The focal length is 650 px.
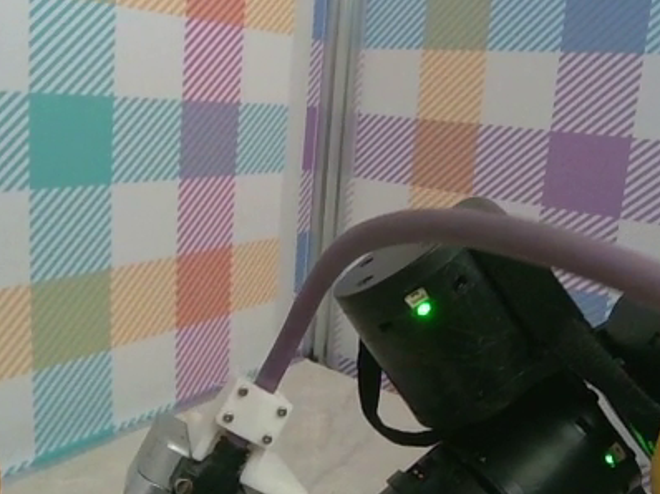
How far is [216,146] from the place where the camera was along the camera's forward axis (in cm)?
76.2

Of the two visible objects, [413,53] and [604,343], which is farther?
[413,53]

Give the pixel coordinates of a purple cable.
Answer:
[543, 249]

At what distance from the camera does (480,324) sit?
221mm

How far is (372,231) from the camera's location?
16.0 centimetres

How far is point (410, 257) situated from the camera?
0.748ft

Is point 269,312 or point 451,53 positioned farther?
point 269,312

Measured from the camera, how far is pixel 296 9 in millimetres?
825

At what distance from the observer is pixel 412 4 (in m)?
0.827

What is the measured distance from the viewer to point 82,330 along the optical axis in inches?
25.97

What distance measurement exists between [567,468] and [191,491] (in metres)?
0.125

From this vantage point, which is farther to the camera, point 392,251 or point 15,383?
point 15,383

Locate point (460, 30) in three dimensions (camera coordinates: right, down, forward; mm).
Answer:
(161, -268, 794)

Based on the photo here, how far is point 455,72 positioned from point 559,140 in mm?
157

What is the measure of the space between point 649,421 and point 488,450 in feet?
0.172

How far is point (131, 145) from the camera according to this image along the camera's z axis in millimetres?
666

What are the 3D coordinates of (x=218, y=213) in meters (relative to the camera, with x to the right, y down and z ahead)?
(-0.135, -0.042, 0.785)

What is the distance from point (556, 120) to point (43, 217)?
558 millimetres
